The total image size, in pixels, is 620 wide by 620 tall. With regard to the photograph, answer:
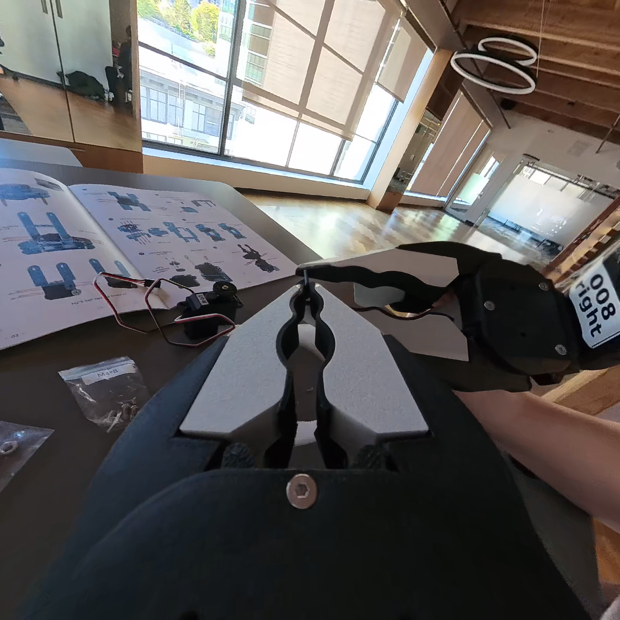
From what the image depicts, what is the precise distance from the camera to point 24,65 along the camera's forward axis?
66.88 inches

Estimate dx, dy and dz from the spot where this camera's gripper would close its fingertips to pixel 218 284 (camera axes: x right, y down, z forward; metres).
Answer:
(-0.082, -0.008, 0.082)

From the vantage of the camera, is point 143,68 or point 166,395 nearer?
point 166,395

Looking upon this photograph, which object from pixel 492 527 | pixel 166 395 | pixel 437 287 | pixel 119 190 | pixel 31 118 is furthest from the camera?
pixel 31 118

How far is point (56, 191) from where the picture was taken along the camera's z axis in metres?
0.323

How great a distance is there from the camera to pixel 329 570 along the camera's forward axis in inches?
1.61

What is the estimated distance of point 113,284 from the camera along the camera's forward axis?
0.243 meters

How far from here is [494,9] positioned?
3934 millimetres

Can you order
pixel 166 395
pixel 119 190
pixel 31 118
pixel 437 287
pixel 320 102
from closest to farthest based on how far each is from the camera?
pixel 166 395 → pixel 437 287 → pixel 119 190 → pixel 31 118 → pixel 320 102

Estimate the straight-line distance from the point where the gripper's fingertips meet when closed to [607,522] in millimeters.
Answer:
330

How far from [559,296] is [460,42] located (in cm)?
641.1

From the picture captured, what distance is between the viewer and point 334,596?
1.52 inches

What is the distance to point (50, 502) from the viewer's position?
133 millimetres

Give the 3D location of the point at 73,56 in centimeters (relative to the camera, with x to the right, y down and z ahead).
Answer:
(-164.1, -175.3, 180.2)

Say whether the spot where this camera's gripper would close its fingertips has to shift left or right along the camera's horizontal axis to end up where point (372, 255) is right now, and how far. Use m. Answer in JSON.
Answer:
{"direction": "right", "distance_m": 0.039}

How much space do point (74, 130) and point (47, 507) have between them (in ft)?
9.681

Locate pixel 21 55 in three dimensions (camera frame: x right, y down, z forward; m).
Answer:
(-1.851, -1.634, 1.667)

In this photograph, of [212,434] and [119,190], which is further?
[119,190]

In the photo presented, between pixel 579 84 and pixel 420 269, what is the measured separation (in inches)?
302.93

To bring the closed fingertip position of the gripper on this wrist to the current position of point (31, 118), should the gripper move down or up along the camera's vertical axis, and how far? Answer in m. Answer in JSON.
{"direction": "up", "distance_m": 1.352}

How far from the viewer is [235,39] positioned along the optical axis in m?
2.881

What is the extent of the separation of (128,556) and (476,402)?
273mm

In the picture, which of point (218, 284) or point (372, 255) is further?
point (218, 284)

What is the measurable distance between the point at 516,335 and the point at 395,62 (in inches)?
238.91

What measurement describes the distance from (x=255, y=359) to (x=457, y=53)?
11.683ft

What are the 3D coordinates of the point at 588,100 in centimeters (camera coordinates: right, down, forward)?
(498.6, -374.3, 465.7)

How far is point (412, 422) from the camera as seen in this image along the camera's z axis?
66mm
